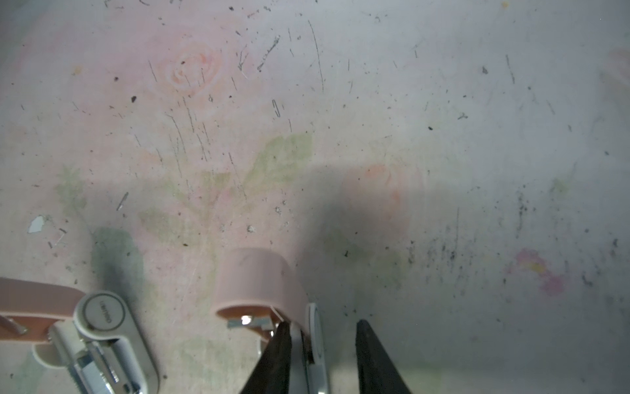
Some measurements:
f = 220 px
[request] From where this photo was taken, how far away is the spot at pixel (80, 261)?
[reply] 5.6 inches
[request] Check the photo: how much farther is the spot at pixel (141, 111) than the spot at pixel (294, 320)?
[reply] 2.7 inches
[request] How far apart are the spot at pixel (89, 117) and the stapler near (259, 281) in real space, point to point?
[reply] 7.4 inches
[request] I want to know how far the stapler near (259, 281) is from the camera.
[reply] 2.5 inches
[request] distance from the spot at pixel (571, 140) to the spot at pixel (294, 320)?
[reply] 7.0 inches
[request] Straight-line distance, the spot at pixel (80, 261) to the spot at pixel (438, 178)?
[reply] 9.0 inches
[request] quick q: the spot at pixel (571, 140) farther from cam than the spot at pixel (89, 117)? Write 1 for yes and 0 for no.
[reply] 0
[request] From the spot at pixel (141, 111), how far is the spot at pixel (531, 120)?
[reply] 9.8 inches
